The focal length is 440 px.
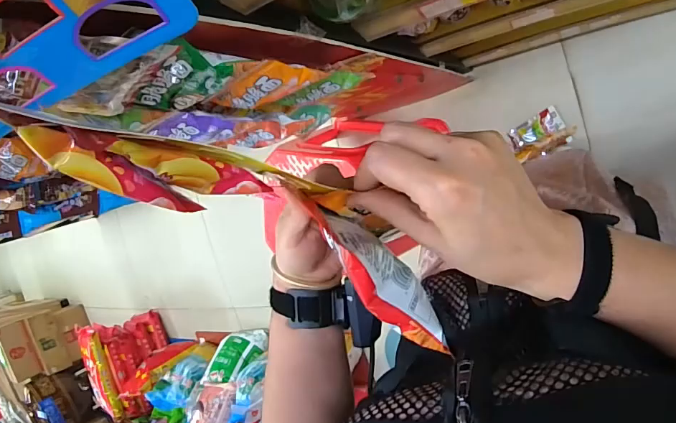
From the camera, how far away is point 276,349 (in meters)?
0.393

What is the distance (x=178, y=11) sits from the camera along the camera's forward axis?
0.214 m

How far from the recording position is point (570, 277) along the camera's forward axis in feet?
0.736

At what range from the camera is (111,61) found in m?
0.227

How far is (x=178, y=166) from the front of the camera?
0.201 meters

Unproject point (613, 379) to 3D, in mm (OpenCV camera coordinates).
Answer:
(141, 95, 189)

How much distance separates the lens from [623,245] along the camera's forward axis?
0.748ft

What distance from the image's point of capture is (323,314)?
0.390 m

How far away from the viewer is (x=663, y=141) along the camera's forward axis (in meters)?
1.038

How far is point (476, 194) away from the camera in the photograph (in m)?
0.208
